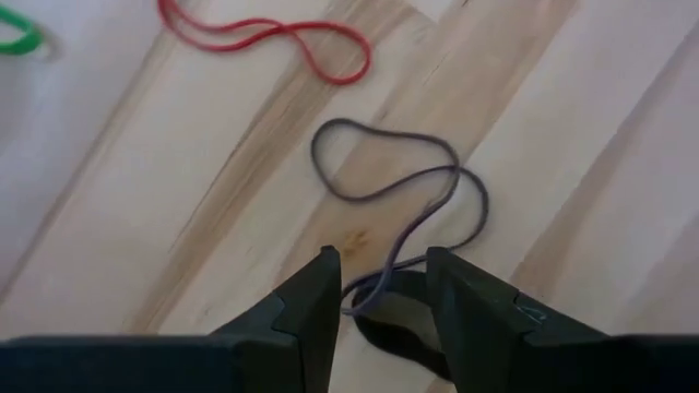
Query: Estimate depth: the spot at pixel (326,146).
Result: 15.3 centimetres
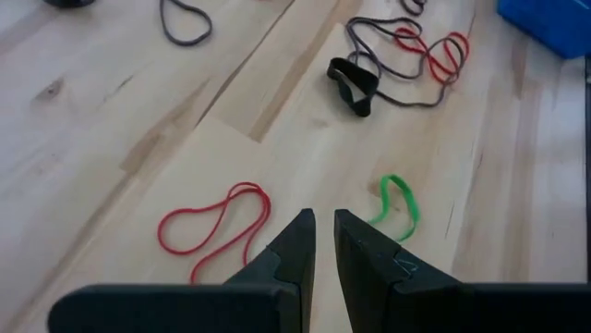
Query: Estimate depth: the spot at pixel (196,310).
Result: 3.6 centimetres
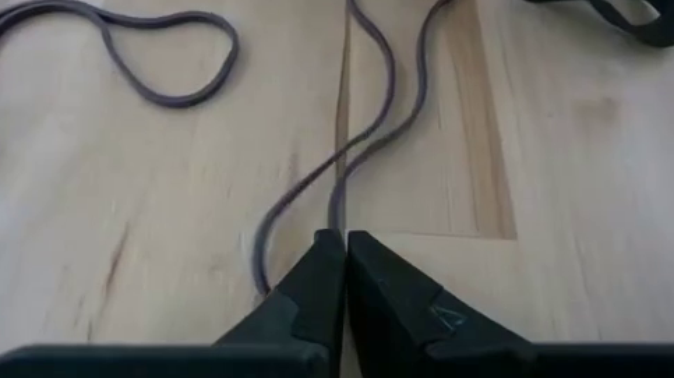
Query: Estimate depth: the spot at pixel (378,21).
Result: 14.6 centimetres
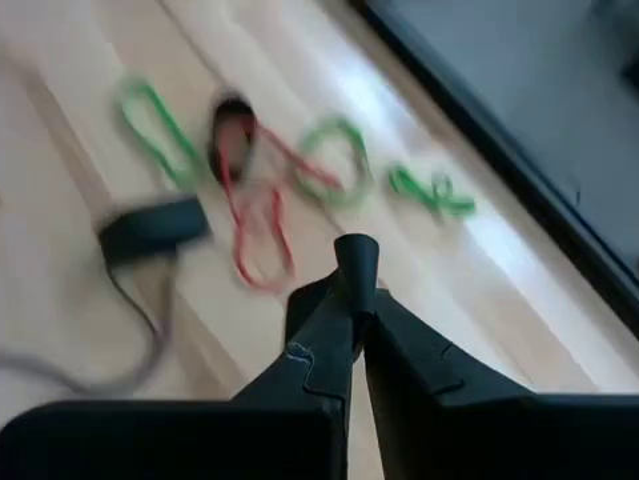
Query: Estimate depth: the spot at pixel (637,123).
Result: 189.0 centimetres
